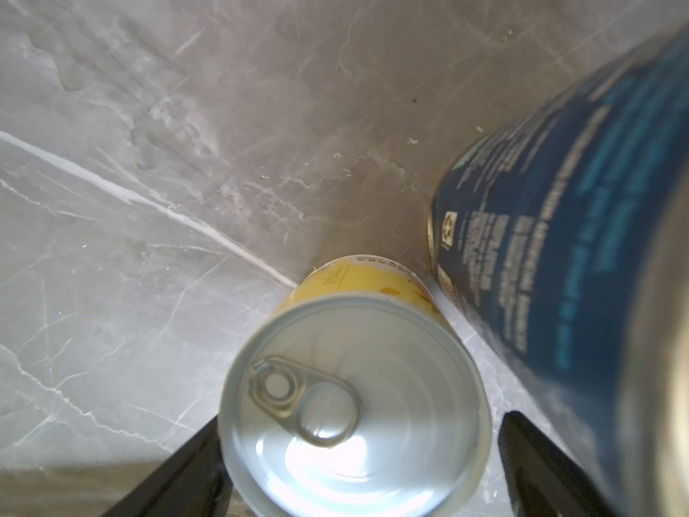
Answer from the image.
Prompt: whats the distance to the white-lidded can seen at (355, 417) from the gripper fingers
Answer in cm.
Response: Around 1.6 centimeters to the white-lidded can.

